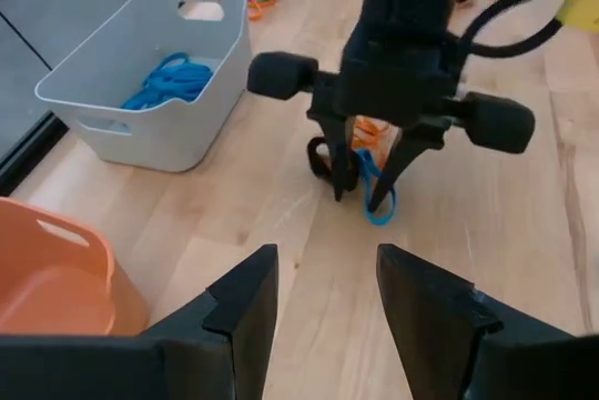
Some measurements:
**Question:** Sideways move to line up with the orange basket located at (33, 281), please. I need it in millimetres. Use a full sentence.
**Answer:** The sideways correction needed to align the end effector with the orange basket located at (33, 281) is 218 millimetres to the left.

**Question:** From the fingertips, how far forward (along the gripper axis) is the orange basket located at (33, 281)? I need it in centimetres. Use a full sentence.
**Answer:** The axial distance from the jaws to the orange basket located at (33, 281) is 14.8 centimetres.

